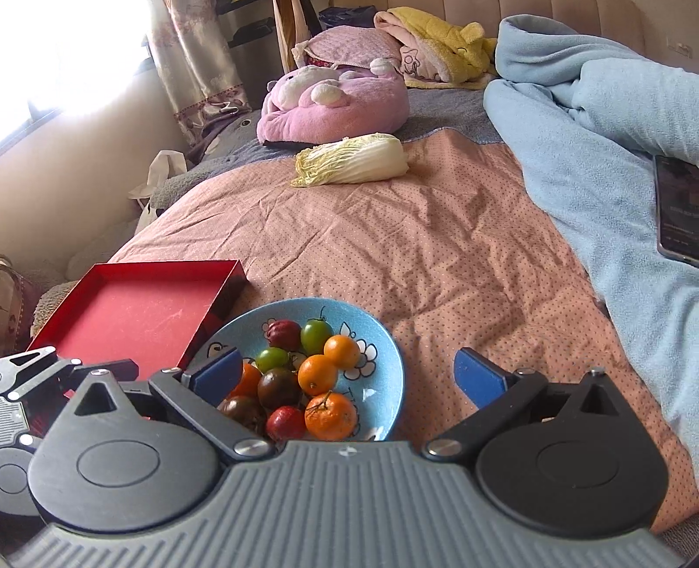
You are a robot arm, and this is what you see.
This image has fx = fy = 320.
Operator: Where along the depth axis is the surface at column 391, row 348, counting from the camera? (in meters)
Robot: ~0.260 m
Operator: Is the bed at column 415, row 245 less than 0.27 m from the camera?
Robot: no
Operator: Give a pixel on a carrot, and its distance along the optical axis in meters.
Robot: There isn't a carrot in this view.
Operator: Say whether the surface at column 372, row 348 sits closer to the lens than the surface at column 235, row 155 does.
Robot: yes
